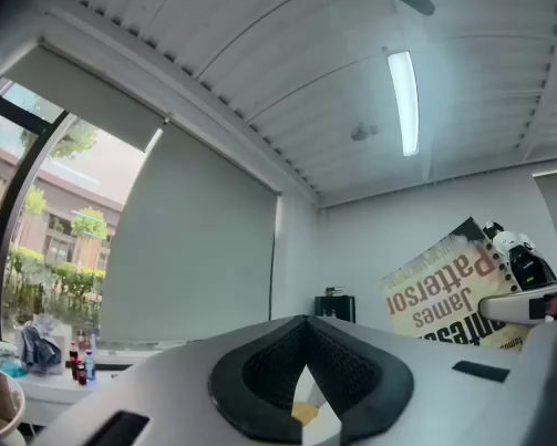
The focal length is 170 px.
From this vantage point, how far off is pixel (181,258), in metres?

It's about 1.378 metres away.

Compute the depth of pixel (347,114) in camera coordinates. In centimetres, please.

Depth: 160.5 centimetres.

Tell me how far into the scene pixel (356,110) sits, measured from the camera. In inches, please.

60.2 inches from the camera.

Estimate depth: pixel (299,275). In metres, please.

2.309 metres.

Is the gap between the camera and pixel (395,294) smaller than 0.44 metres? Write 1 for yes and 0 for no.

1

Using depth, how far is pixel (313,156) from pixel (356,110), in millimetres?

The distance is about 891 millimetres.

